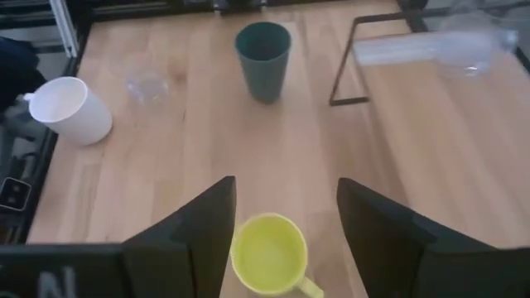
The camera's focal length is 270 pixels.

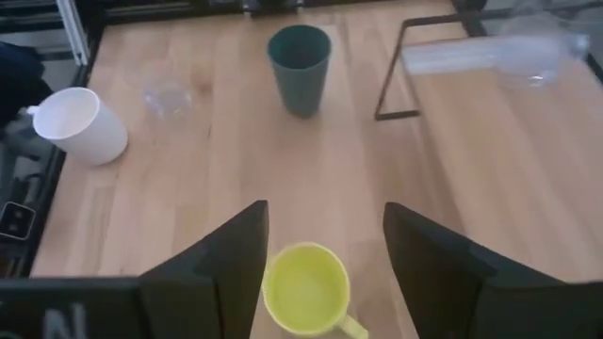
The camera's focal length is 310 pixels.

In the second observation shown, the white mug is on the left.
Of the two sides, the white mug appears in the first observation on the left.
